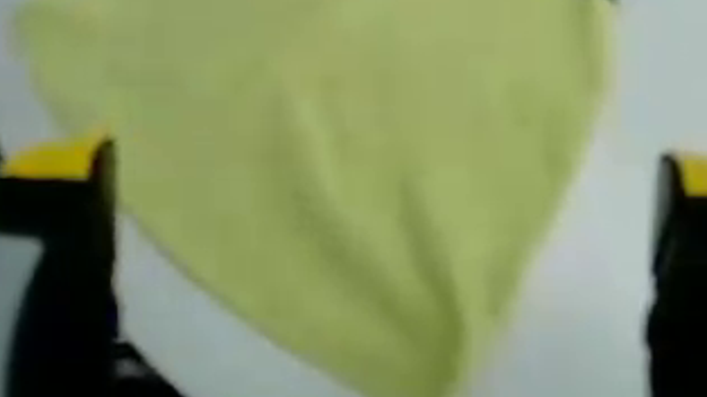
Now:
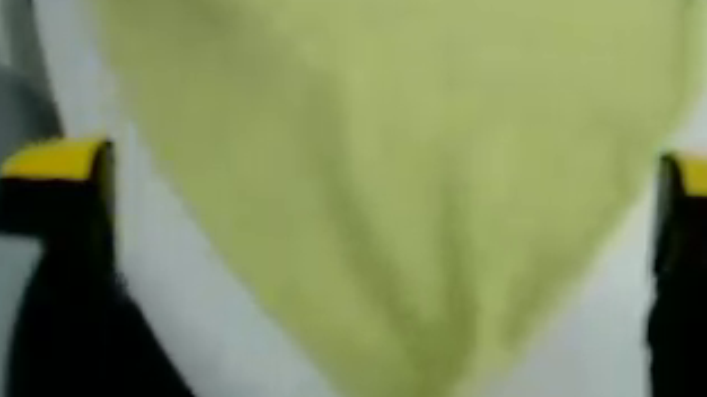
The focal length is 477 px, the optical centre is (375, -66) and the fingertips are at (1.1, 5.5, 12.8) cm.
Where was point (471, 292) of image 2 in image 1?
[448, 274]
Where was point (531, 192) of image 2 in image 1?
[479, 188]
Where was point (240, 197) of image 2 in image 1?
[210, 225]
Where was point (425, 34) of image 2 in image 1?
[352, 62]
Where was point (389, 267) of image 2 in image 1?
[368, 265]
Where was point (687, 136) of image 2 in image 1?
[607, 123]
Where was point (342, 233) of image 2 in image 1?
[316, 242]
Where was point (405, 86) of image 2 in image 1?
[344, 109]
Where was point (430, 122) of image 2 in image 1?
[373, 137]
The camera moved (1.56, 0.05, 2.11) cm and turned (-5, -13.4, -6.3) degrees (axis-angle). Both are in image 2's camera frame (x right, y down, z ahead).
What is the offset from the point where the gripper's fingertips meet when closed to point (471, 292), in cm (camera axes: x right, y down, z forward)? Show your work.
Match in image 1: (448, 274)
Lens distortion: too large to triangulate
Depth: about 12.9 cm
Right of the camera: about 3.3 cm
Down from the camera: about 12.4 cm
From the fingertips = (right, down, depth) - fingertips = (3.3, 12.4, 12.9) - (1.1, 5.5, 12.8) = (2.2, 6.9, 0.1) cm
Between the fingers? no
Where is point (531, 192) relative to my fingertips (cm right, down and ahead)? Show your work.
Match in image 1: (479, 188)
Lens distortion: too large to triangulate
Depth: about 15.5 cm
Right of the camera: about 5.9 cm
Down from the camera: about 9.8 cm
From the fingertips = (right, down, depth) - fingertips = (5.9, 9.8, 15.5) - (1.1, 5.5, 12.8) = (4.8, 4.3, 2.7) cm
Between the fingers? no
